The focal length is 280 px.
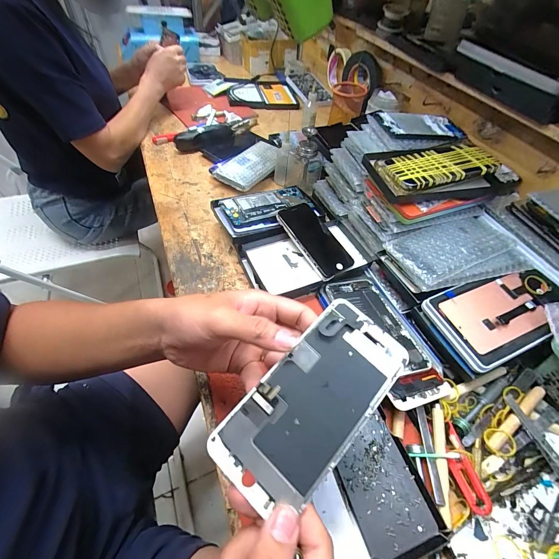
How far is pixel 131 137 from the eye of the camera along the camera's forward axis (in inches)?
24.03

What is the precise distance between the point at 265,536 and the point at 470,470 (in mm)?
226

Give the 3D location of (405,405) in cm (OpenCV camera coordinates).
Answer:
(13.5, 13.5, 30.3)

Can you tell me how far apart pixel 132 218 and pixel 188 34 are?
0.560 meters

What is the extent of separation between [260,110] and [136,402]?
750 mm

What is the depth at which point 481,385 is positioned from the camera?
1.117 ft

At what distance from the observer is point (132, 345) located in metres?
0.263

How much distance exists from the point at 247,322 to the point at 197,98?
78.5 cm

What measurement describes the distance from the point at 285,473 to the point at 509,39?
0.640m

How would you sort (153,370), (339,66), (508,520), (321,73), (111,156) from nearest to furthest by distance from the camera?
1. (508,520)
2. (153,370)
3. (111,156)
4. (339,66)
5. (321,73)

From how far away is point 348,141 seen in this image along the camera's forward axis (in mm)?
456

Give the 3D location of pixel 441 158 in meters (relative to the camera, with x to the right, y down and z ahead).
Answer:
(0.225, -0.168, 0.395)

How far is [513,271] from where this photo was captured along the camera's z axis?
14.94 inches

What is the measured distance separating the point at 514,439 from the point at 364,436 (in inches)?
6.44

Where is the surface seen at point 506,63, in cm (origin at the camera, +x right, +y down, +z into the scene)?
(28.2, -26.8, 35.4)

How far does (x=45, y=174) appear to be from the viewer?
2.046ft

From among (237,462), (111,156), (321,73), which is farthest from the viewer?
(321,73)

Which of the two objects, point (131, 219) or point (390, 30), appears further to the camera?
point (131, 219)

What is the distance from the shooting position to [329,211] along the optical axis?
516 mm

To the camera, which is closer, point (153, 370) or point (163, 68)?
point (153, 370)

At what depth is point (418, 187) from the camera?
1.205 ft

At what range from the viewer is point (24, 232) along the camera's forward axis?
774 millimetres

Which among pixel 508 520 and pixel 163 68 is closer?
pixel 508 520
